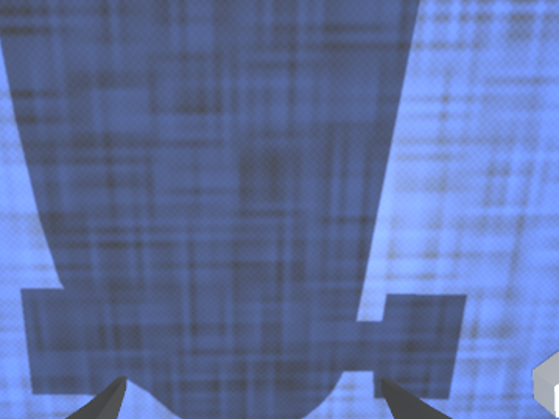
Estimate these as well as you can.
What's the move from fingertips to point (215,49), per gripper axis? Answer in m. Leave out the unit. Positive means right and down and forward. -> [-0.012, -0.098, +0.007]
